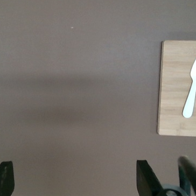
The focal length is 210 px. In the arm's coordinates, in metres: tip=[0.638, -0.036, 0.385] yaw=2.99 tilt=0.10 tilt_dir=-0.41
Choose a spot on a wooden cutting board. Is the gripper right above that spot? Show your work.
Wooden cutting board: pixel (173, 92)
Going straight down, the gripper lands at: (96, 97)
Offset right in the picture ~ 0.191 m
Offset up in the picture ~ 0.012 m
Picture right, in the arm's axes = (cos(yaw), sin(yaw)) = (cos(2.99), sin(2.99)) = (-0.989, 0.151)
Picture up, in the arm's axes = (-sin(yaw), cos(yaw)) = (-0.151, -0.989)
Move = offset right * picture right + offset up * picture up = 0.191 * (-0.989, 0.151) + 0.012 * (-0.151, -0.989) = (-0.191, 0.017) m
Goal = tip + move = (0.638, -0.036) + (-0.191, 0.017) = (0.447, -0.019) m
Distance to move = sqrt((-0.191)**2 + 0.017**2) = 0.192 m
Lined up (within 0.02 m)? 0.192 >= 0.02, so no
